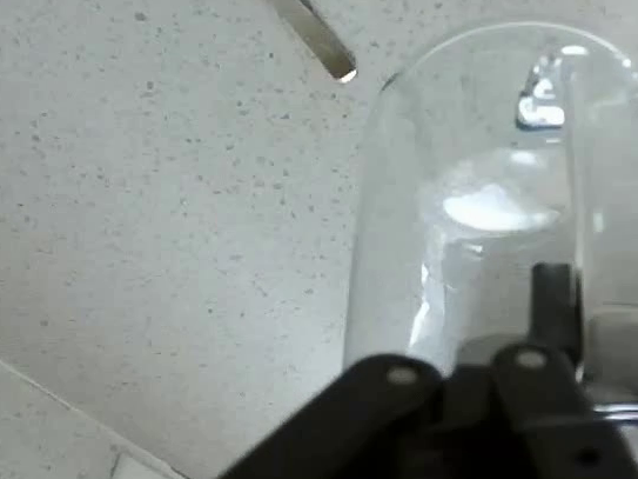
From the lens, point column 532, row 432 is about 10.0 cm away.
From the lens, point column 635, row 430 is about 13.9 cm away.
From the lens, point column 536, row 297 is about 14.6 cm away.
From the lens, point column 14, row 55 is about 41.3 cm away.
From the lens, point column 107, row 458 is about 58.8 cm away.
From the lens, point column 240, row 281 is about 49.3 cm away.
